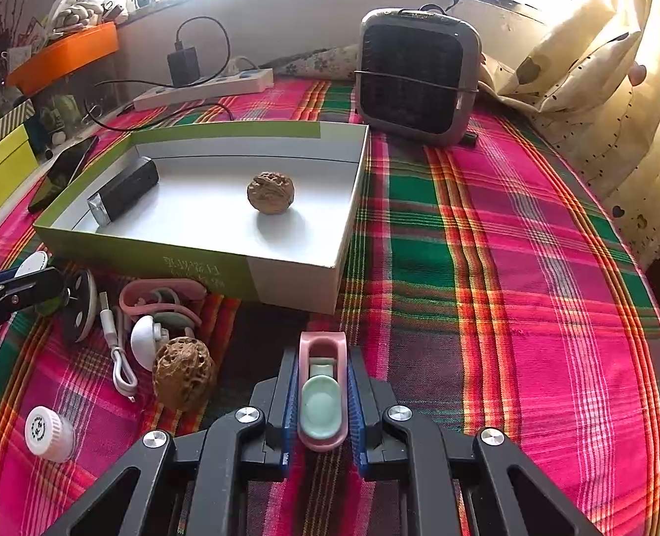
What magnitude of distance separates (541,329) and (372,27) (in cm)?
27.8

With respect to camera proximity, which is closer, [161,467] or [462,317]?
[161,467]

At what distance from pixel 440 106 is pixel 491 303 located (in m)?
0.185

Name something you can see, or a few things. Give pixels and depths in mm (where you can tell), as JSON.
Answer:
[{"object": "small white cap", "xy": [50, 433]}, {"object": "grey fan heater", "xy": [415, 75], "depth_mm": 227}, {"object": "white cable", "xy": [121, 359]}, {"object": "pink band", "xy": [158, 294]}, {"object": "mint-green insert", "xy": [322, 388], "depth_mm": 103}]

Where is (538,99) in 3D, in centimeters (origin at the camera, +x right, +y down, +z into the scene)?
(33.0, -26.8, 34.0)

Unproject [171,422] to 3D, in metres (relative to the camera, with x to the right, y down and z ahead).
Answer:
(-0.070, 0.068, 0.109)

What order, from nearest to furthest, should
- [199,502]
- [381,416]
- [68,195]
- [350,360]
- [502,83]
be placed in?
[199,502] → [381,416] → [350,360] → [68,195] → [502,83]

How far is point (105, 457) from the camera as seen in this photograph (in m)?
0.092

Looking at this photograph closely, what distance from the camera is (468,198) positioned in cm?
21.7

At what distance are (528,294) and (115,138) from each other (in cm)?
51.8

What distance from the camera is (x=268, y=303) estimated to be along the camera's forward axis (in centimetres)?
15.1

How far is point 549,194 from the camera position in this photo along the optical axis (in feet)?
0.763

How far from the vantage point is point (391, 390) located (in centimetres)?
9.2

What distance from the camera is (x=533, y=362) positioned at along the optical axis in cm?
12.7

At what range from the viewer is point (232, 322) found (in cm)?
14.5

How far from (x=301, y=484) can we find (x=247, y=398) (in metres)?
0.044

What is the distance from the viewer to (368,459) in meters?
0.066

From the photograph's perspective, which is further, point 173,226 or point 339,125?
point 339,125
